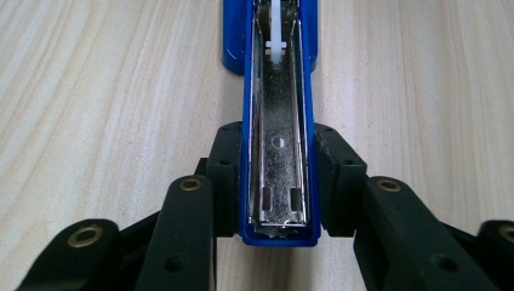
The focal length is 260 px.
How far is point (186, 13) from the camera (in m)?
0.150
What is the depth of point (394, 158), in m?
0.126
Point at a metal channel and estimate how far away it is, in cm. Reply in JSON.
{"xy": [279, 209], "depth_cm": 8.3}
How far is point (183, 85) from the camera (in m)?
0.135
